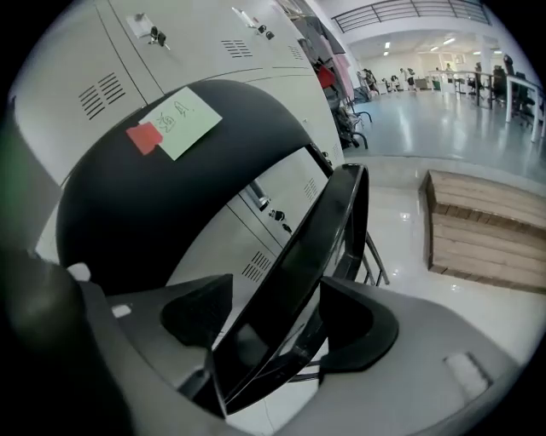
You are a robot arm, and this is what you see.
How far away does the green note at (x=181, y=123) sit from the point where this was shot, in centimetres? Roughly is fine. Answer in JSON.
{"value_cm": 11}

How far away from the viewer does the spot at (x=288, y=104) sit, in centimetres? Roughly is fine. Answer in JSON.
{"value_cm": 29}

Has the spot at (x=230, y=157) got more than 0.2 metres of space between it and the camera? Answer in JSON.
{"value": false}

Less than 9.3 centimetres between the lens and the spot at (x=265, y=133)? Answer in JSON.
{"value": false}

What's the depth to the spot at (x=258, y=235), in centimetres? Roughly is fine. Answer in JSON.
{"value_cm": 28}

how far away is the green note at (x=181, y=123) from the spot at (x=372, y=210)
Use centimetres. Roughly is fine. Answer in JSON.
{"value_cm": 111}

